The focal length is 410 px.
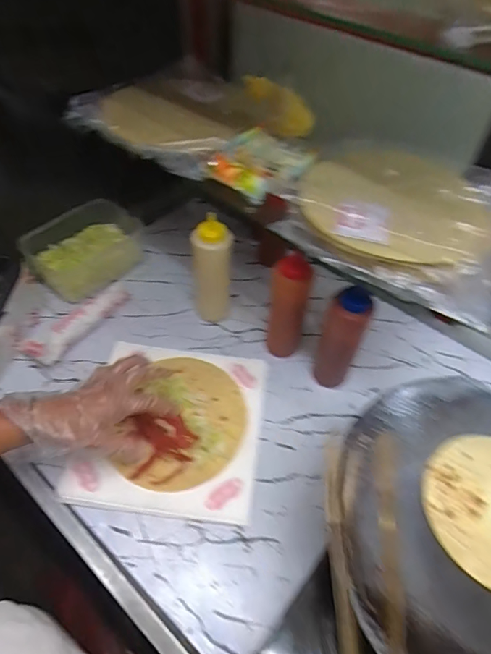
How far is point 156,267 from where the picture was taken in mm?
851

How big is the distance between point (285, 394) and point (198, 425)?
15.1 cm

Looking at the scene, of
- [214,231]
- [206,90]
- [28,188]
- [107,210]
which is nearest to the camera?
[214,231]

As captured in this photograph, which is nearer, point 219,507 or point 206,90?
point 219,507

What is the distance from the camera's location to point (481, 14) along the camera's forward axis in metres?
0.284

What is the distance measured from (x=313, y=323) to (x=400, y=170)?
1.033 ft

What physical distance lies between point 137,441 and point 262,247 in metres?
0.466

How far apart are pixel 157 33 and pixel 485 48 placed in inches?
30.26

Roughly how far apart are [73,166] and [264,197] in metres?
0.530

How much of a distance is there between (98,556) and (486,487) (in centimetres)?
45.2

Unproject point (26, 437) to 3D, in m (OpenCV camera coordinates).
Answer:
(-0.252, 0.127, 0.474)

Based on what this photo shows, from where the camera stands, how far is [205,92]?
0.729 metres

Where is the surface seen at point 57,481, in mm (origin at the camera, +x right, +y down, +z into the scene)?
(-252, 208, 554)

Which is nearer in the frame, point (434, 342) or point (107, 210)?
point (434, 342)

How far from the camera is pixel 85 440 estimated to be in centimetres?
50.1

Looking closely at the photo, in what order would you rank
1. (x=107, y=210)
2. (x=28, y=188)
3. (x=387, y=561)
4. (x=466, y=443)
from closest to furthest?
(x=387, y=561), (x=466, y=443), (x=107, y=210), (x=28, y=188)

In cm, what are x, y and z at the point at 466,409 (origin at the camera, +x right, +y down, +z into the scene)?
(26.9, 10.0, 50.4)

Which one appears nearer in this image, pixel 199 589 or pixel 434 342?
pixel 199 589

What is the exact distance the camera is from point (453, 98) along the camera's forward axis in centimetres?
77.6

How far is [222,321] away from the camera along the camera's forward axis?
761mm

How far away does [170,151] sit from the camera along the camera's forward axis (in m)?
0.593

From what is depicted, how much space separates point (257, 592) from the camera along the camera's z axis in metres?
0.484

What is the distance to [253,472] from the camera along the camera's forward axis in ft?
1.883
